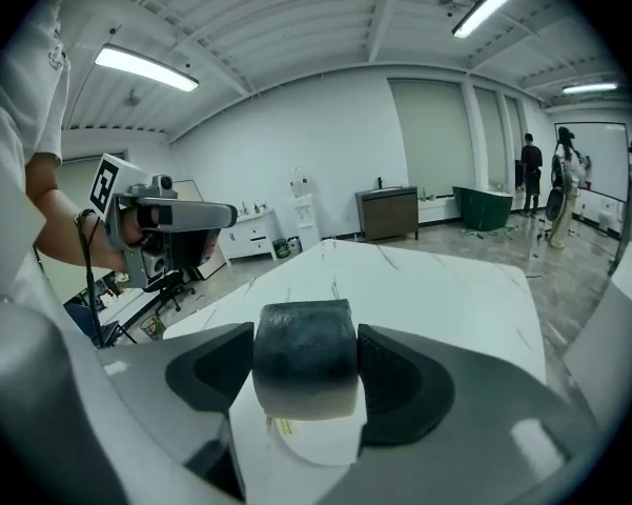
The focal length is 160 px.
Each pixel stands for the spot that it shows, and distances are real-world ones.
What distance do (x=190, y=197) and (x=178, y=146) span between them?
1.293m

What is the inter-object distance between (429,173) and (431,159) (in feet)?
0.835

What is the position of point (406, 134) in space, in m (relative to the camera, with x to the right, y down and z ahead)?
(1.578, -2.009, 2.148)

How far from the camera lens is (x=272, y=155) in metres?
2.367

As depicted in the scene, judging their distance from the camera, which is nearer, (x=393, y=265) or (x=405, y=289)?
(x=405, y=289)

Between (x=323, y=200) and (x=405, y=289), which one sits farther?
(x=323, y=200)

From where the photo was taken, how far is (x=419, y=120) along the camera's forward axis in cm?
200.8

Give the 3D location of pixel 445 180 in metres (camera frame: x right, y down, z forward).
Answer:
(2.456, -1.332, 2.393)

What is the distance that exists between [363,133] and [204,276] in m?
3.743

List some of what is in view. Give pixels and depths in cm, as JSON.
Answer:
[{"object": "tabletop", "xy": [426, 286], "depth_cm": 34.4}]

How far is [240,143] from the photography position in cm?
230.1

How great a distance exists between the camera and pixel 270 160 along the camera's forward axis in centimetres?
240.9

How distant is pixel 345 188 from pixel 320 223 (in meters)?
0.742

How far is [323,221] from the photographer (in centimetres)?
278.7

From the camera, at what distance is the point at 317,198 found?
2.625 meters

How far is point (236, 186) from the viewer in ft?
8.692

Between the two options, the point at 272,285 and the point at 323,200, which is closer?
the point at 272,285

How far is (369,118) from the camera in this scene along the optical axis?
1978 millimetres
